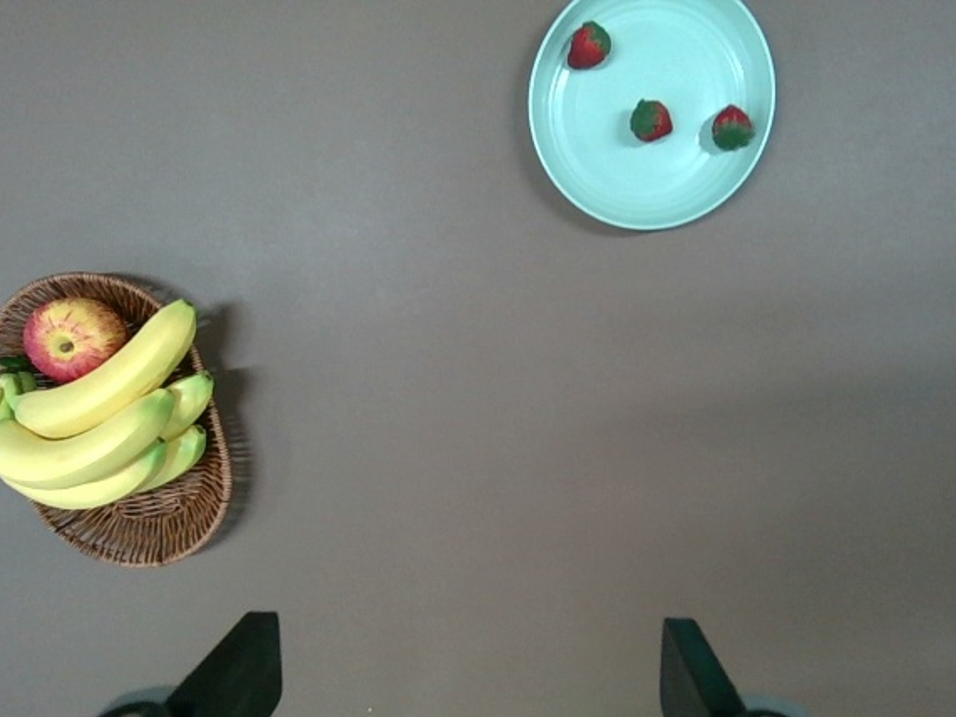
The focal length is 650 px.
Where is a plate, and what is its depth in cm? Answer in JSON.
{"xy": [687, 54], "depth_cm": 53.1}
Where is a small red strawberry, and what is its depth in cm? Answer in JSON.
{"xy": [591, 42], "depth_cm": 50.6}
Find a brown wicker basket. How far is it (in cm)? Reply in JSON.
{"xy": [151, 528], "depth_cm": 62.9}
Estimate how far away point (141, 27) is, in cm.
54.1
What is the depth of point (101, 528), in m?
0.624
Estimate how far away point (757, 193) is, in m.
0.556
